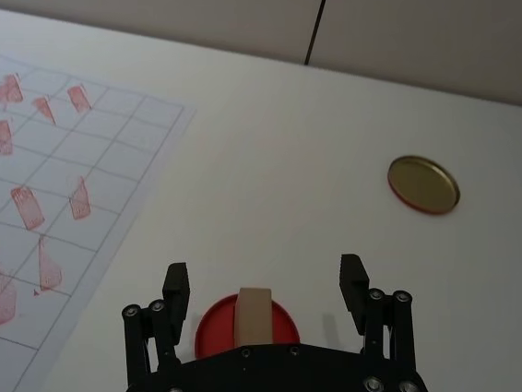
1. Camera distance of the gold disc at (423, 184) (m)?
0.325 metres
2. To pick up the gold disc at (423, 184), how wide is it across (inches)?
2.5 inches
